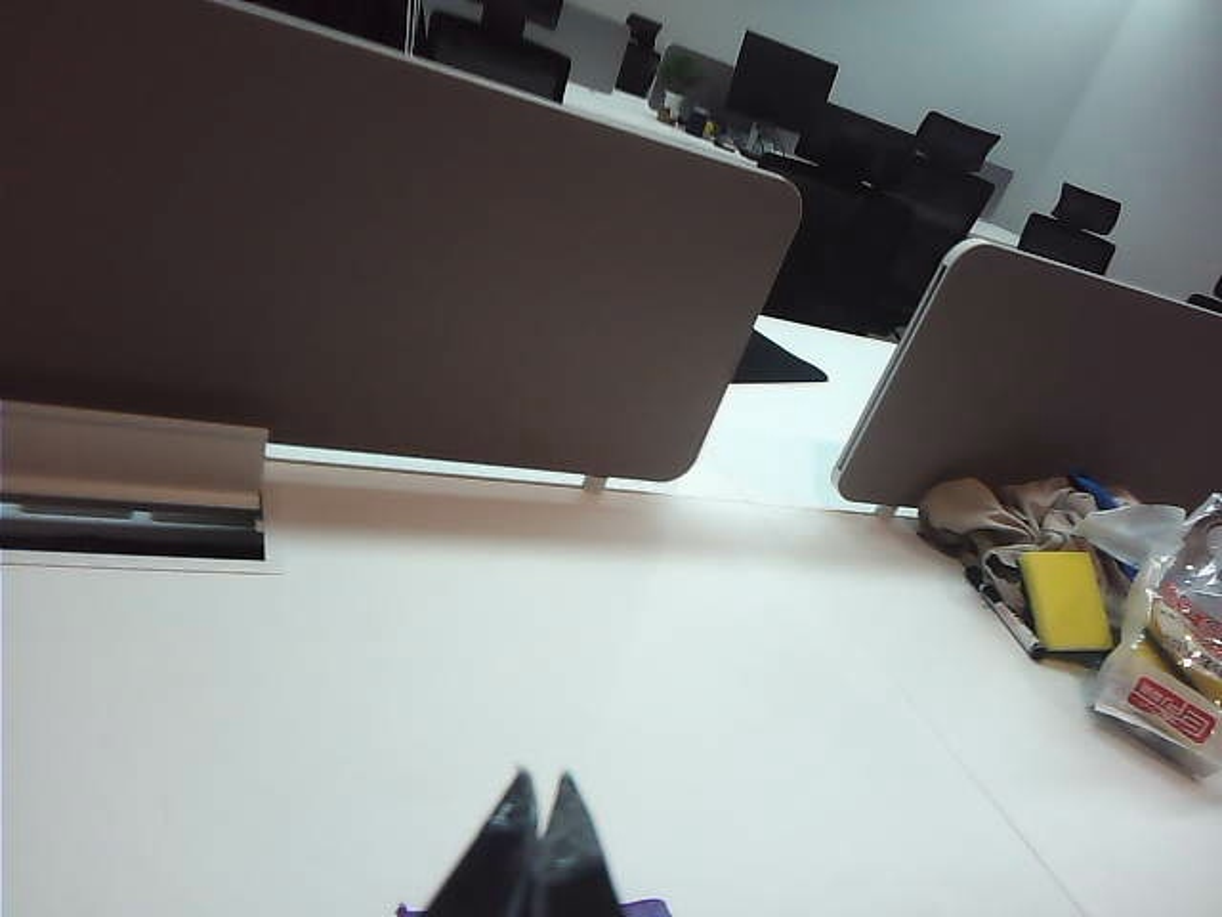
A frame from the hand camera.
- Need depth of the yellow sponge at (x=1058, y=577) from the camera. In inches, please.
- 35.9 in
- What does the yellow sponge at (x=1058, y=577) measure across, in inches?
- 2.9 in
